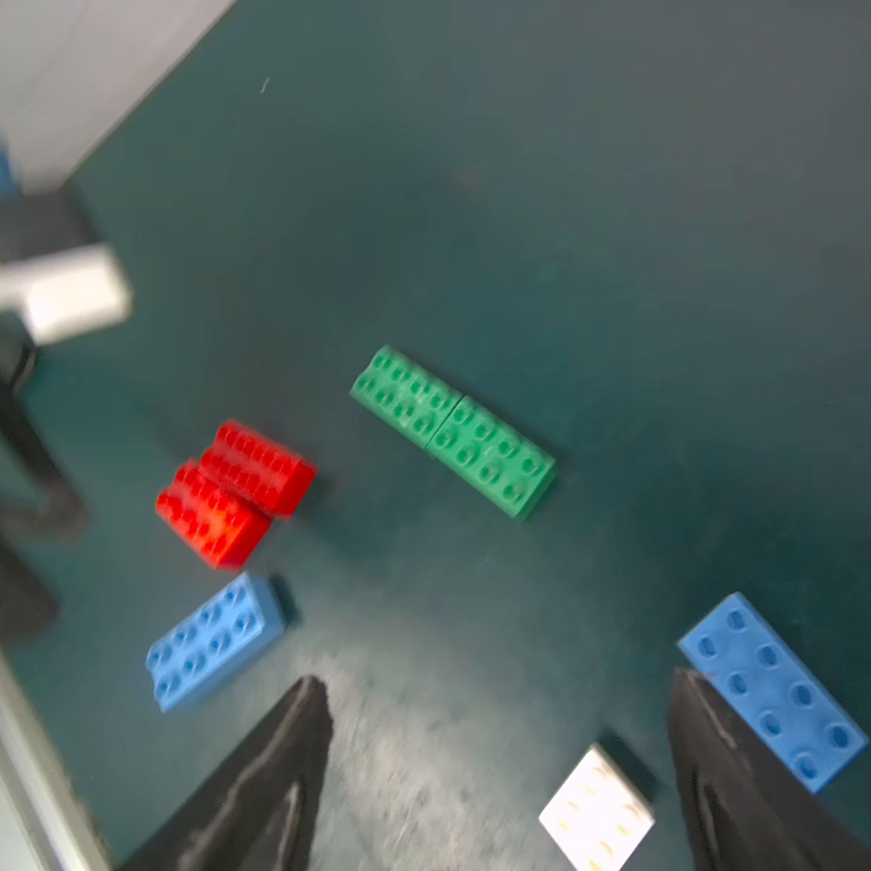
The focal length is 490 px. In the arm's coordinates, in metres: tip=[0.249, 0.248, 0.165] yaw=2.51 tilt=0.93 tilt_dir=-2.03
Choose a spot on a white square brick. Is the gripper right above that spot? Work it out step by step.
White square brick: pixel (596, 806)
Spot straight below the gripper: (554, 693)
Error right in the image ≈ 0.016 m
Error up in the image ≈ -0.038 m
Image right, in the arm's axes = (cos(yaw), sin(yaw)) = (cos(2.51), sin(2.51)) = (-0.807, 0.590)
Image up, in the arm's axes = (-sin(yaw), cos(yaw)) = (-0.590, -0.807)
Move = error right · image right + error up · image up = 0.016 · (-0.807, 0.590) + (-0.038) · (-0.590, -0.807) = (0.010, 0.040) m
Target = tip + move = (0.249, 0.248) + (0.010, 0.040) = (0.259, 0.288) m
Distance to move = √(0.010² + 0.040²) = 0.041 m
Lined up (within 0.02 m)? 0.041 ≥ 0.02, so no
